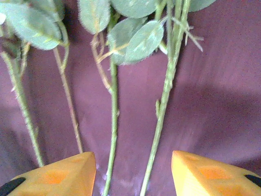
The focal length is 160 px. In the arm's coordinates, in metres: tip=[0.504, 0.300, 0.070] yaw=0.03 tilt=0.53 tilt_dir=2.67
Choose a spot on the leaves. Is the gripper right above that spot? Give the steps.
Leaves: pixel (134, 41)
Going straight down, the gripper lands at: (158, 129)
Gap right in the picture ≈ -0.011 m
Gap up in the picture ≈ 0.070 m
Picture right, in the arm's axes = (cos(yaw), sin(yaw)) = (cos(0.03), sin(0.03)) = (1.000, 0.030)
Picture up, in the arm's axes = (-sin(yaw), cos(yaw)) = (-0.030, 1.000)
Move = gap right × picture right + gap up × picture up = -0.011 × (1.000, 0.030) + 0.070 × (-0.030, 1.000) = (-0.013, 0.070) m
New position = tip + move = (0.504, 0.300) + (-0.013, 0.070) = (0.491, 0.370) m
Distance to move = √((-0.013)² + 0.070²) = 0.071 m
Lined up (within 0.02 m)? 0.071 ≥ 0.02, so no
